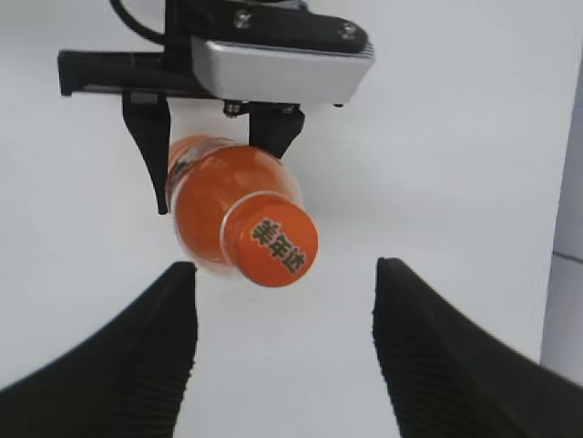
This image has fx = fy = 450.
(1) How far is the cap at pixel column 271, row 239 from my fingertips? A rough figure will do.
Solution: 0.03 m.
